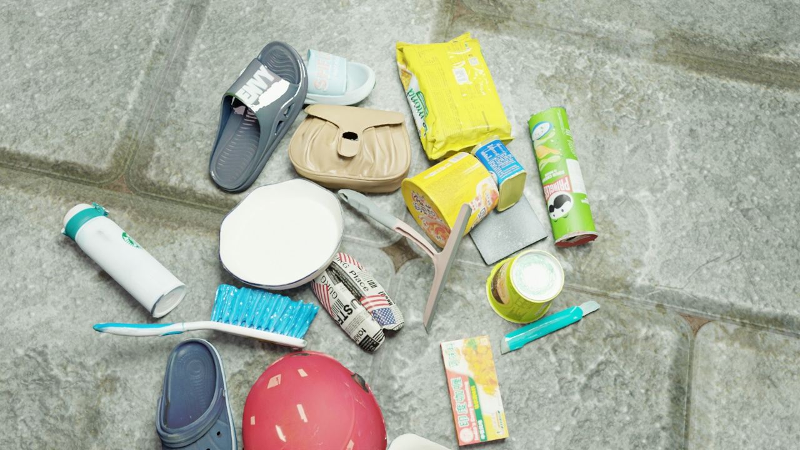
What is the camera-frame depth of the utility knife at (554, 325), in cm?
93.1
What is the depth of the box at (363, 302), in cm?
92.5
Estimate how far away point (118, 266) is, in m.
0.886
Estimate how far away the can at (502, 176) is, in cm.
95.0
